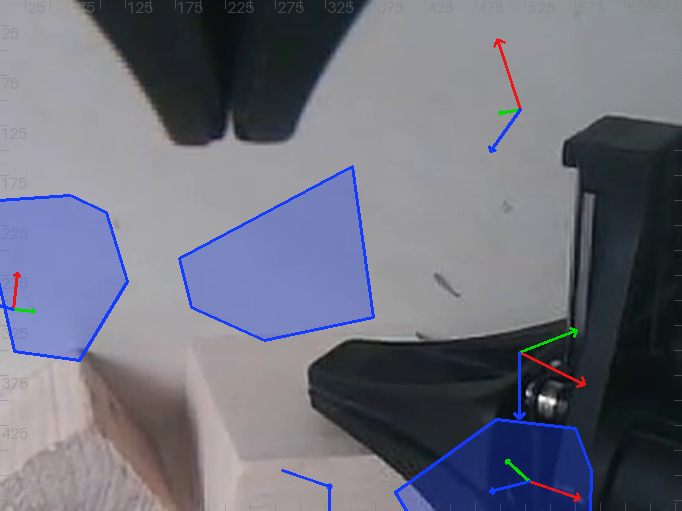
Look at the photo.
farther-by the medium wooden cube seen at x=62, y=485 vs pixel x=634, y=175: 0.084 m
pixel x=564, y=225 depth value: 0.383 m
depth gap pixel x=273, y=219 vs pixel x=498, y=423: 0.092 m
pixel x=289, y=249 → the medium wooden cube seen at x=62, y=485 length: 0.106 m
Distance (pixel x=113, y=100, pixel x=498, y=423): 0.147 m
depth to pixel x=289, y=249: 0.353 m
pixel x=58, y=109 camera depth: 0.313 m
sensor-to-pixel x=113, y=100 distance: 0.317 m
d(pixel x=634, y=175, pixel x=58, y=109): 0.170 m
